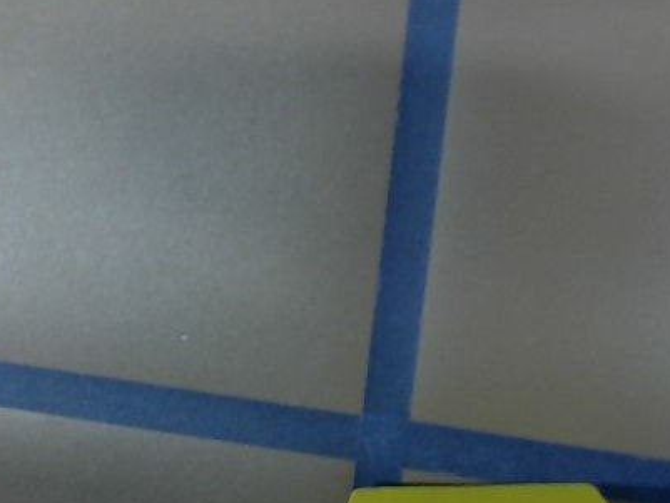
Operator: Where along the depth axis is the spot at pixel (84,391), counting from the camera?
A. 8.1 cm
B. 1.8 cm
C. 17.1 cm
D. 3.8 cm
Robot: C. 17.1 cm
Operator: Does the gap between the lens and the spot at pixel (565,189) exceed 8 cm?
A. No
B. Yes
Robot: B. Yes
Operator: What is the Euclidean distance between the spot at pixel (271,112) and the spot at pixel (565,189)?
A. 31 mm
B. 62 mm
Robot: B. 62 mm
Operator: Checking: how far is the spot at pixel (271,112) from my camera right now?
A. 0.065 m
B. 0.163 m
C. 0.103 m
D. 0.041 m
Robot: B. 0.163 m
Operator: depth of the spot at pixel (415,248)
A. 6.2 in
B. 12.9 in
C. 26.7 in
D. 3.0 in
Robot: A. 6.2 in
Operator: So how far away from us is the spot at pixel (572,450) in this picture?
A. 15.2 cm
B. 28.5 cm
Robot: A. 15.2 cm
